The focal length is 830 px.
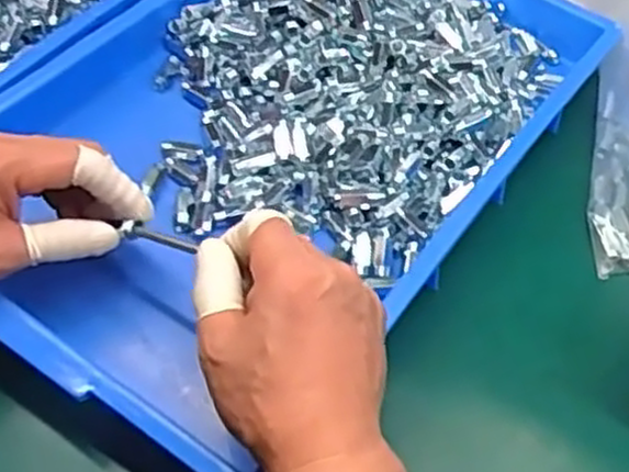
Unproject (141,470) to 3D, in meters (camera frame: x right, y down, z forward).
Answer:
(-0.089, 0.122, 0.466)

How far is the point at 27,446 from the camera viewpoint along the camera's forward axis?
18.66 inches

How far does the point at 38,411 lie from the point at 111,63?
0.787 feet

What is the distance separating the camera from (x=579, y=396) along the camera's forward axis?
472 mm

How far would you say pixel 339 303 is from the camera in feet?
1.280

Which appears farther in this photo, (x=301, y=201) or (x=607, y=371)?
(x=301, y=201)

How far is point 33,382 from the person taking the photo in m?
0.484

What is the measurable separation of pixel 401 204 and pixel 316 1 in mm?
172

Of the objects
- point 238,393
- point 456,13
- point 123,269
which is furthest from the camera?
point 456,13

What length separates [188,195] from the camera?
54.3 centimetres

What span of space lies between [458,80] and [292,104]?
0.114 meters

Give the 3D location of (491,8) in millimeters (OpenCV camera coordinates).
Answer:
(136, -176, 621)

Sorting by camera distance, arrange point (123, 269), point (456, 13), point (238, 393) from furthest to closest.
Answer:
point (456, 13), point (123, 269), point (238, 393)

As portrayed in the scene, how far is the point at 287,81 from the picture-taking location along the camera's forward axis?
0.575 m

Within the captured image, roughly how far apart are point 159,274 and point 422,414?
178mm

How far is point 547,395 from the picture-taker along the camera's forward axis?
0.472 metres

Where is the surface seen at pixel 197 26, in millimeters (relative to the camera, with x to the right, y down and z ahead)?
(-84, -152, 614)

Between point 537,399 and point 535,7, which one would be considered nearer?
point 537,399

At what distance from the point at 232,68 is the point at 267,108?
0.044 m

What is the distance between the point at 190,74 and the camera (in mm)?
606

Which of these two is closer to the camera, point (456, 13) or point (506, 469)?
point (506, 469)

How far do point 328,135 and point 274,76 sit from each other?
64 mm

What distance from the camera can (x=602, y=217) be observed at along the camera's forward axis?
0.528 m
